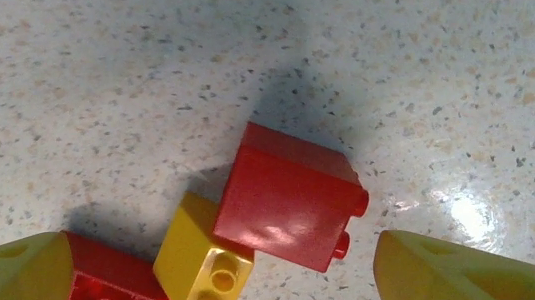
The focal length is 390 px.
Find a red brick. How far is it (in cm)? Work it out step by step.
Location: (290, 208)
Edge pixels: (229, 177), (349, 219)
Apparent span = sqrt((349 - 229)**2 + (219 - 177)**2) = 127 px
Physical span ~ 3.9 cm
Distance from the camera = focal length * physical span / apparent span = 390 * 3.9 / 127 = 12.0 cm
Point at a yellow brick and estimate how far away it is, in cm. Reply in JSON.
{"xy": [203, 265], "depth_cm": 13.1}
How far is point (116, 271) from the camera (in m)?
0.151
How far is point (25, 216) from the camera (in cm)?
17.1
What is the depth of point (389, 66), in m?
0.138
